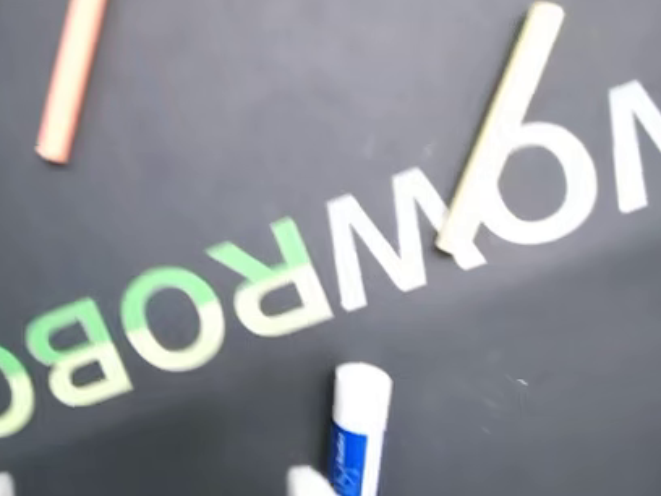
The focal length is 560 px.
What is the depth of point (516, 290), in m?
0.194
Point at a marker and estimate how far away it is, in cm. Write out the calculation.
Location: (362, 384)
Edge pixels: (331, 444), (381, 449)
Apparent size = √((381 - 331)² + (449 - 444)²) = 50 px
True size ≈ 1.7 cm
Depth = focal length · true size / apparent size = 560 · 1.7 / 50 = 19.0 cm
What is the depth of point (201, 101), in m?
0.197
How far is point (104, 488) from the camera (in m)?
0.229
